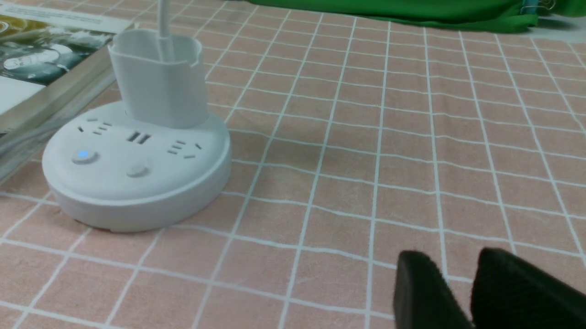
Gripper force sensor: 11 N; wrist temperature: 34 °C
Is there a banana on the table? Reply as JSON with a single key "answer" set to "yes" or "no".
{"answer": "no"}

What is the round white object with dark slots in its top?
It is a power outlet hub, or round power strip.

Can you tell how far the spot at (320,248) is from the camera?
10.6 inches

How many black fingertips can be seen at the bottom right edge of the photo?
Two fingertips

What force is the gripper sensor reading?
The gripper force sensor reads 11 N.

